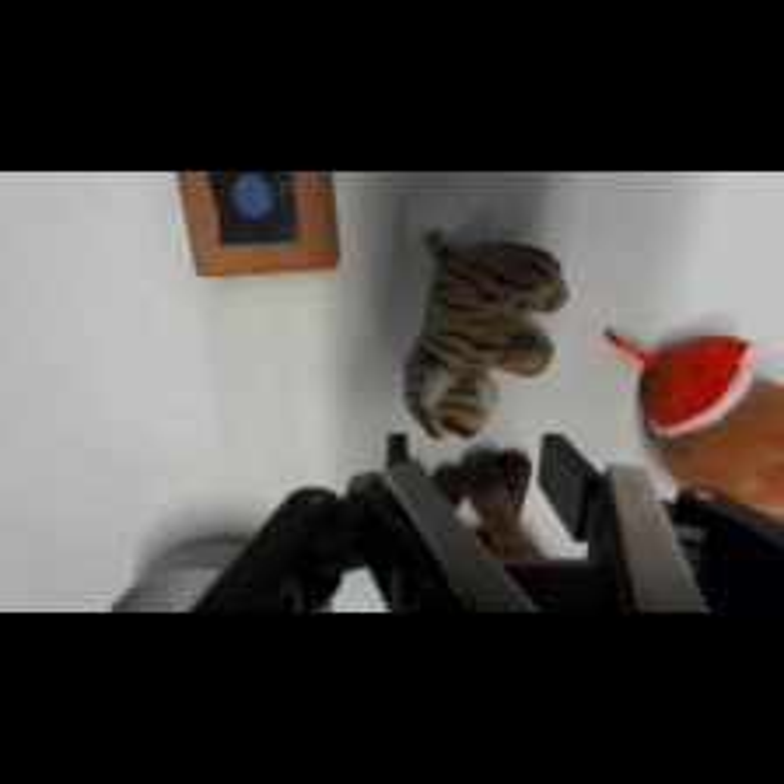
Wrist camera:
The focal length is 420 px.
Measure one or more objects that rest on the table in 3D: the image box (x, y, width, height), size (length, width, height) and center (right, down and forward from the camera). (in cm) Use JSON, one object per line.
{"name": "striped tiger plush toy", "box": [406, 234, 161, 204], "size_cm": [12.6, 9.7, 6.8], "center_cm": [6.4, -3.3, 29.1]}

